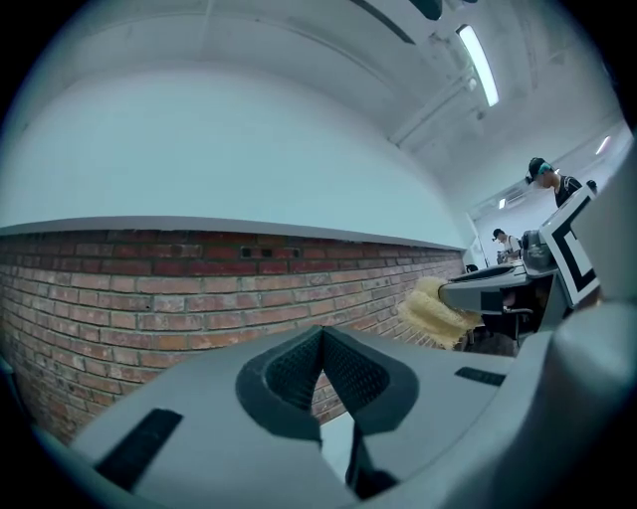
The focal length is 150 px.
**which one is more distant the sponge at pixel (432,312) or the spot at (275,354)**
That's the sponge at pixel (432,312).

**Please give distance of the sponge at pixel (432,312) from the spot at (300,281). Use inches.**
Somewhere around 18.7 in.

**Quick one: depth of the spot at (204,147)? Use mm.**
395 mm, roughly.

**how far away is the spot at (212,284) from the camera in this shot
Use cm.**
It's about 41.8 cm away.

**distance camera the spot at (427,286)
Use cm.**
Depth: 16.4 cm.

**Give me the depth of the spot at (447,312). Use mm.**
About 142 mm.

